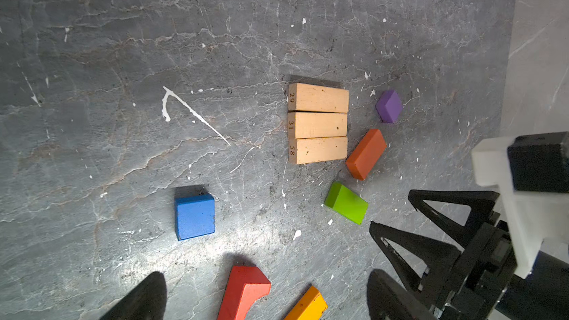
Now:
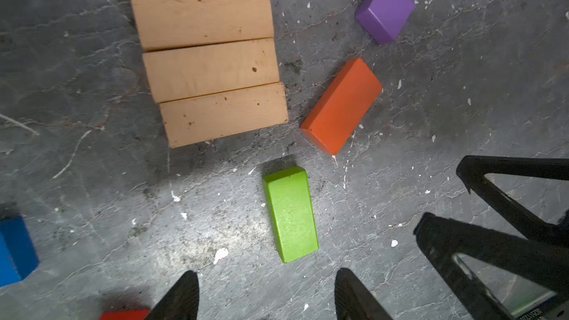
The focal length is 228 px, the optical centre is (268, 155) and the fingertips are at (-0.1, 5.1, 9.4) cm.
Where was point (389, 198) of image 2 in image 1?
[378, 211]
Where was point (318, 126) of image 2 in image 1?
[358, 162]
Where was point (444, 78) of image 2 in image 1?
[408, 145]
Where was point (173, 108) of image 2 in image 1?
[301, 142]
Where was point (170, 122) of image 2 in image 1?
[299, 150]
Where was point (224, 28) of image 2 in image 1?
[329, 105]
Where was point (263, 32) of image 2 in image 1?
[344, 110]
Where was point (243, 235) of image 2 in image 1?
[310, 223]
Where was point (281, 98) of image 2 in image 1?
[345, 144]
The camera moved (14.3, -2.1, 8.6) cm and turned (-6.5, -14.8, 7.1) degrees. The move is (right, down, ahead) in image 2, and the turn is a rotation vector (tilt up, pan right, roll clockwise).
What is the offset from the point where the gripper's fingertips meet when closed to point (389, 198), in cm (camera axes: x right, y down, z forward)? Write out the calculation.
In image 1: (378, 211)
Lens distortion: small
With the camera's turn undone = (378, 211) rotated by (6.5, 14.8, -7.1) degrees = (466, 172)
Disparity in x = 466 - 389 = 77 px
Pixels from centre = 466 - 268 = 198 px
Depth = (focal length × move right - pixels from centre × move ahead) / disparity = (228 × 14.3 - 198 × 8.6) / 77 = (3260.4 - 1702.8) / 77 = 1557.6 / 77 = 20.2 cm
Right of the camera ≈ 10.7 cm
Down from the camera ≈ 3.6 cm
Offset = (right, down, depth) - fingertips = (10.7, 3.6, 20.2) - (-0.1, 5.1, 9.4) = (10.8, -1.5, 10.8) cm
Between the fingers? no
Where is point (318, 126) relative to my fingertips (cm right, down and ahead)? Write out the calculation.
In image 1: (358, 162)
Lens distortion: small
With the camera's turn undone = (358, 162) rotated by (6.5, 14.8, -7.1) degrees = (435, 118)
Disparity in x = 435 - 318 = 117 px
Pixels from centre = 435 - 268 = 167 px
Depth = (focal length × move right - pixels from centre × move ahead) / disparity = (228 × 14.3 - 167 × 8.6) / 117 = (3260.4 - 1436.2) / 117 = 1824.2 / 117 = 15.6 cm
Right of the camera ≈ 3.4 cm
Down from the camera ≈ -1.8 cm
Offset = (right, down, depth) - fingertips = (3.4, -1.8, 15.6) - (-0.1, 5.1, 9.4) = (3.5, -6.9, 6.2) cm
Between the fingers? no
